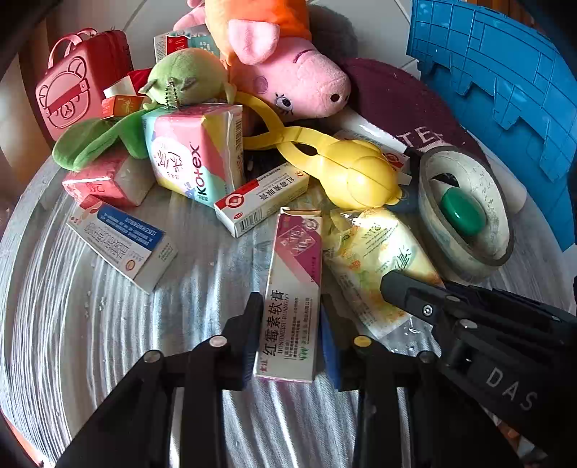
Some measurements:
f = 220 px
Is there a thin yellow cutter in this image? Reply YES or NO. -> NO
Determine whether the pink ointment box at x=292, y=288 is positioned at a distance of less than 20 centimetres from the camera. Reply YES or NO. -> YES
